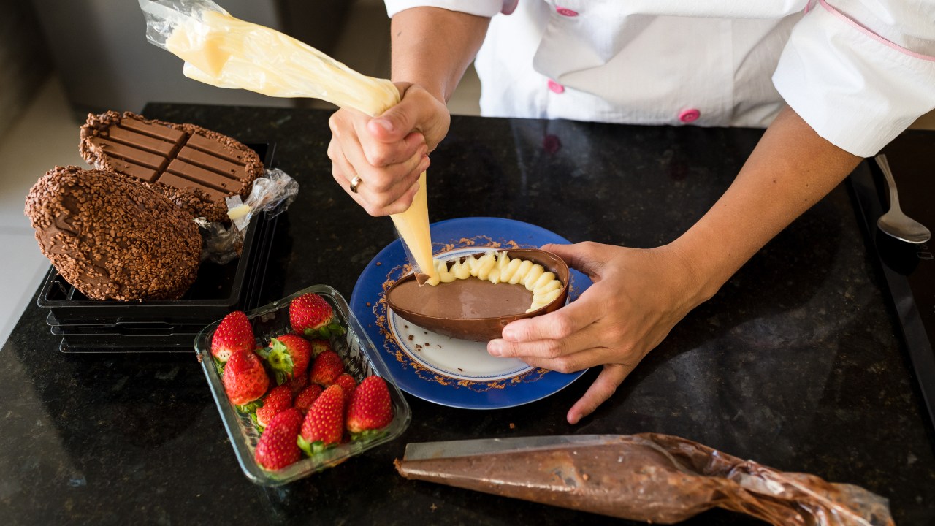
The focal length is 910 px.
1. which is nearer, the brown chocolate in bag at pixel (647, 482) or the black plastic tray at pixel (180, 310)
Use a full sentence.
Between the brown chocolate in bag at pixel (647, 482) and the black plastic tray at pixel (180, 310), the one closer to the camera is the brown chocolate in bag.
2. how about the chocolate egg half at pixel (474, 300), is it farther than 400 mm from the camera
True or false?
True.
3. Give the 3D distance separating the sprinkle-covered chocolate at pixel (172, 160) and the plastic strawberry container at pixel (353, 365). Use a full sentence.
From the sprinkle-covered chocolate at pixel (172, 160) to the plastic strawberry container at pixel (353, 365) it is 266 mm.
4. What is the distance between the camera and the spot at pixel (606, 9)? Use a full sentence.
As far as I can tell, the spot at pixel (606, 9) is 818 mm from the camera.
5. What is the depth value of the sprinkle-covered chocolate at pixel (172, 160)? Use a full sentence.
The estimated depth of the sprinkle-covered chocolate at pixel (172, 160) from the camera is 815 mm.
6. Please compute the straight-line distance between the chocolate egg half at pixel (474, 300) and the brown chocolate in bag at pixel (647, 482). Use a full sentence.
The straight-line distance between the chocolate egg half at pixel (474, 300) and the brown chocolate in bag at pixel (647, 482) is 215 mm.
